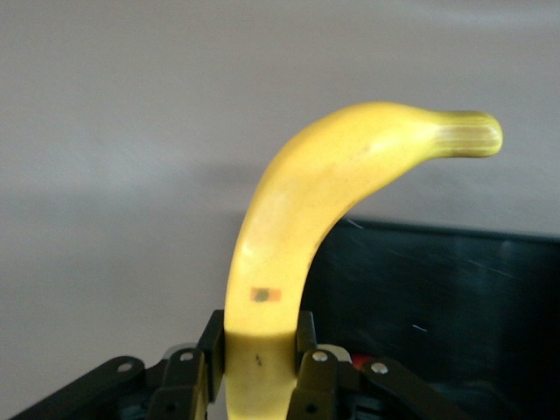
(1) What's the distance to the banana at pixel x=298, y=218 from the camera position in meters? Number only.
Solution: 0.128
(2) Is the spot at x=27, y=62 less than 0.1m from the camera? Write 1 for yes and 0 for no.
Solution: 0
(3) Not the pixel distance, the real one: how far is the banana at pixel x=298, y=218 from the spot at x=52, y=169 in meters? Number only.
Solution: 0.335
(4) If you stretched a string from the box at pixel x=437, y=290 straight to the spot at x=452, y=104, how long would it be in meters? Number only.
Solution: 0.190
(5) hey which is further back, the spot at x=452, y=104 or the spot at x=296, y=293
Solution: spot at x=452, y=104
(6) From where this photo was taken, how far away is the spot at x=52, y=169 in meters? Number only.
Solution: 0.351
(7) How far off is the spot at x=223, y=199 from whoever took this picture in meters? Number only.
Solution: 0.350
